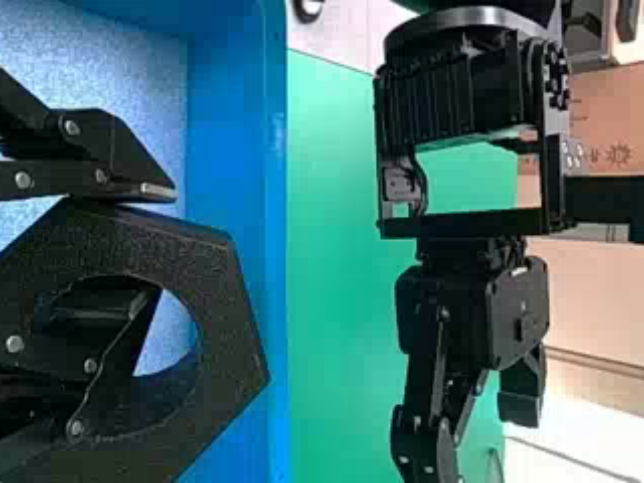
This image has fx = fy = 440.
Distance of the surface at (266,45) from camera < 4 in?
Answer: no
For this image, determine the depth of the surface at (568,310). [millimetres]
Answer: 1878 mm
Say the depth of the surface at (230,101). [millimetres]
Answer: 292 mm
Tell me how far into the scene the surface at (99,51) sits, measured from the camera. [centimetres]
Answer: 30.0 cm
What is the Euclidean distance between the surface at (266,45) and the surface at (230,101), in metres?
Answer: 0.048 m
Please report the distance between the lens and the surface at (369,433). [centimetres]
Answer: 54.5 cm
